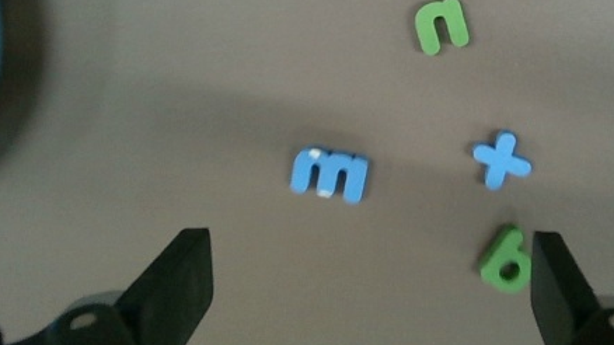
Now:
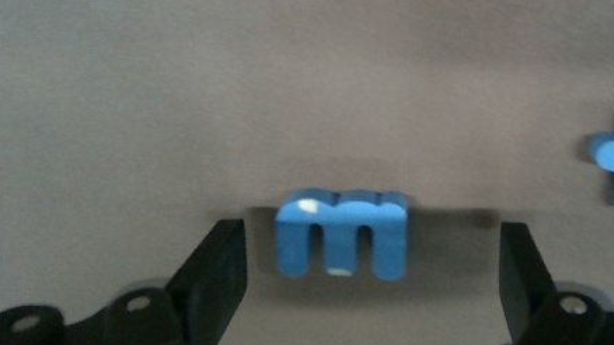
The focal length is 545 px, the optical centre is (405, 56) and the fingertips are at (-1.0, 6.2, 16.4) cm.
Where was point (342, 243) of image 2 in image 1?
[329, 178]
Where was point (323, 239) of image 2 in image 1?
[318, 174]
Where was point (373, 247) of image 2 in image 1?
[345, 183]
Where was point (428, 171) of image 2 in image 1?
[382, 146]
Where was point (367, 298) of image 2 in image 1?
[337, 213]
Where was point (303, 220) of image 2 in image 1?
[309, 162]
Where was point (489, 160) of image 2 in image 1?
[417, 146]
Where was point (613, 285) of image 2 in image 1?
[474, 229]
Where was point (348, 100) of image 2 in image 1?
[346, 100]
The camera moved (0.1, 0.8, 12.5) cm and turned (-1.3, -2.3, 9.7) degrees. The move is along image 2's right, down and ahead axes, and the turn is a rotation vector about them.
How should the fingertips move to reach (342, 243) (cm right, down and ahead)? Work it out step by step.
In image 1: (329, 178)
Lens distortion: small
With the camera's turn undone = (329, 178) rotated by (1.3, 2.3, -9.7) degrees = (372, 174)
Shift in y = 174 − 243 = -69 px
Pixels from centre = 174 − 56 = 118 px
Depth = (focal length × move down − pixels from centre × move ahead) ÷ shift = (545 × 0.8 − 118 × 12.5) ÷ (-69) = (436 − 1475) ÷ (-69) = -1039 ÷ (-69) = 15.1 cm
Right of the camera = (x − centre x) × depth ÷ focal length = (342 − 405) × 15.1 ÷ 545 = -1.7 cm
Down from the camera = (y − centre y) × depth ÷ focal length = (243 − 56) × 15.1 ÷ 545 = 5.2 cm
From the fingertips = (right, down, depth) − fingertips = (-1.7, 5.2, 15.1) − (-1.0, 6.2, 16.4) = (-0.7, -1.0, -1.3) cm
Would the fingertips close on that exact spot? maybe
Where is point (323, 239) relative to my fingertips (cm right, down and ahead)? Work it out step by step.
In image 1: (318, 174)
Lens distortion: small
With the camera's turn undone = (318, 174) rotated by (1.3, 2.3, -9.7) degrees = (360, 172)
Shift in y = 172 − 239 = -67 px
Pixels from centre = 172 − 56 = 116 px
Depth = (focal length × move down − pixels from centre × move ahead) ÷ shift = (545 × 0.8 − 116 × 12.5) ÷ (-67) = (436 − 1450) ÷ (-67) = -1014 ÷ (-67) = 15.1 cm
Right of the camera = (x − centre x) × depth ÷ focal length = (323 − 405) × 15.1 ÷ 545 = -2.3 cm
Down from the camera = (y − centre y) × depth ÷ focal length = (239 − 56) × 15.1 ÷ 545 = 5.1 cm
From the fingertips = (right, down, depth) − fingertips = (-2.3, 5.1, 15.1) − (-1.0, 6.2, 16.4) = (-1.3, -1.1, -1.3) cm
Would the fingertips close on that exact spot? maybe
